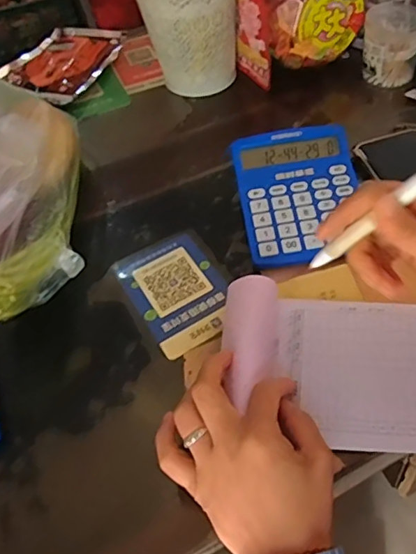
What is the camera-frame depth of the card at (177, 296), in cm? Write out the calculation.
Edges: (149, 246), (207, 341)
Actual size parallel to the image plane ≈ 10.2 cm
Size in the image = √((207 - 149)² + (341 - 246)²) = 111 px
Focal length ≈ 530 px
Depth = focal length × actual size / size in the image = 530 × 10.2 / 111 = 48.7 cm
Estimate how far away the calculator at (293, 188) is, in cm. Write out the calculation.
Edges: (281, 130), (307, 263)
Actual size parallel to the image plane ≈ 13.4 cm
Size in the image = √((307 - 281)² + (263 - 130)²) = 136 px
Depth = focal length × actual size / size in the image = 530 × 13.4 / 136 = 52.2 cm
